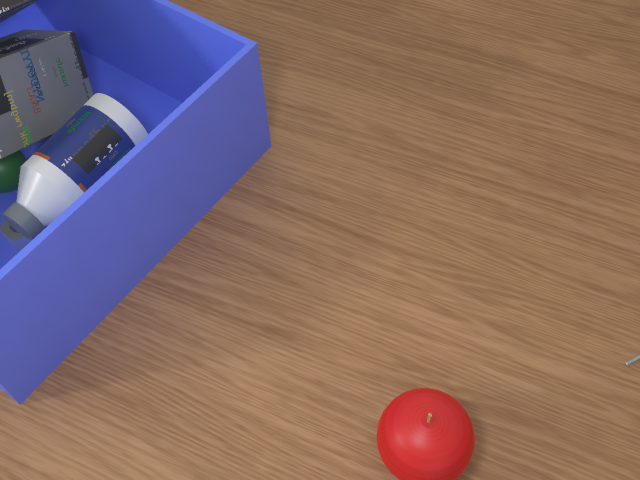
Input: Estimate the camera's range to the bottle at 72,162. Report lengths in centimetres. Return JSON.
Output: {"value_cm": 59.1}
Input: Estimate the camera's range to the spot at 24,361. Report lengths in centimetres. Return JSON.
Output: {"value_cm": 53.7}
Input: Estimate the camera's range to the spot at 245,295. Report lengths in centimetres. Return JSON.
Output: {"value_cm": 60.3}
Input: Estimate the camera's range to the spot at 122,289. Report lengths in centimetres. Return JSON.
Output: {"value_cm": 59.8}
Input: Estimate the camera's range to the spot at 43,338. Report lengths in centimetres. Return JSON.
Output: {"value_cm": 54.3}
